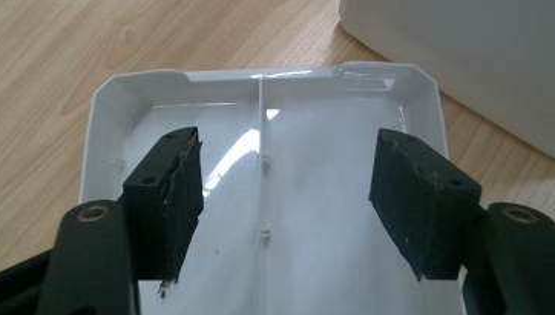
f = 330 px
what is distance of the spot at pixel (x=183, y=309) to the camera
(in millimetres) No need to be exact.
170 mm, roughly.
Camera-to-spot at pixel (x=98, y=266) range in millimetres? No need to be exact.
I'd say 58 mm.
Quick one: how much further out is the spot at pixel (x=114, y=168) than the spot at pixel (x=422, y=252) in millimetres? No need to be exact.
I'd say 96 mm.
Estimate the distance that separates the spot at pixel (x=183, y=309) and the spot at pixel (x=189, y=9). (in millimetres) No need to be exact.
They're about 177 mm apart.
